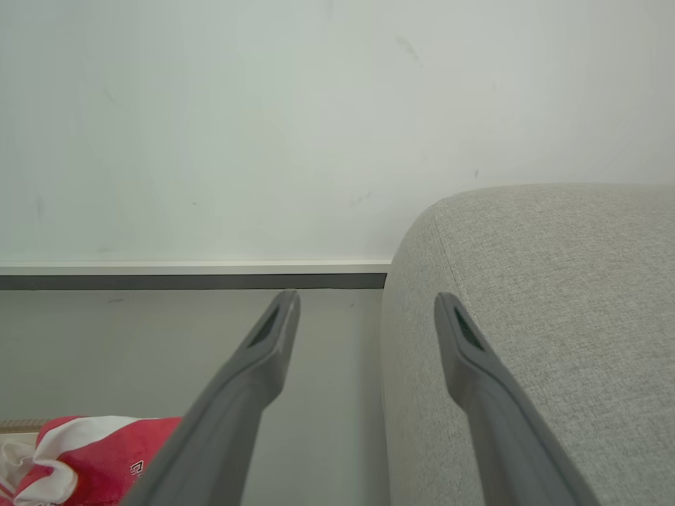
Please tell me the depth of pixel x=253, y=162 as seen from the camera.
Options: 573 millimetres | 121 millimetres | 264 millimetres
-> 573 millimetres
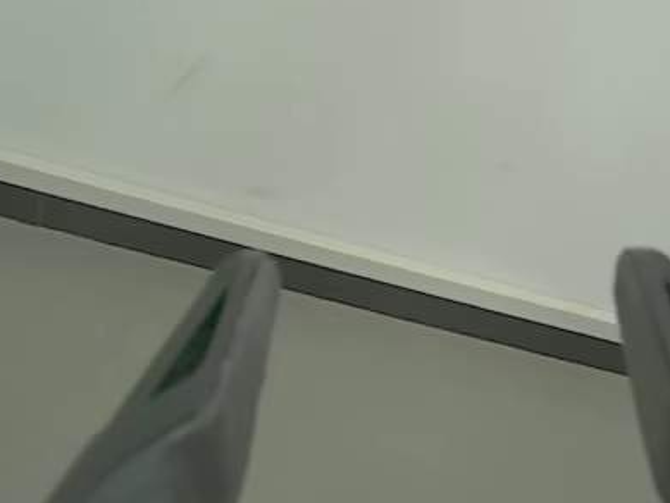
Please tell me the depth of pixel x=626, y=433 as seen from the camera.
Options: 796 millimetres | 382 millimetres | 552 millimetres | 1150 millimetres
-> 796 millimetres
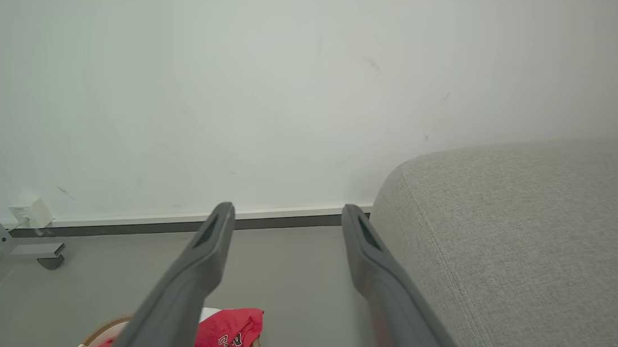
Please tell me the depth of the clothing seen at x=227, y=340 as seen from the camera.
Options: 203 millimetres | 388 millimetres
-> 388 millimetres
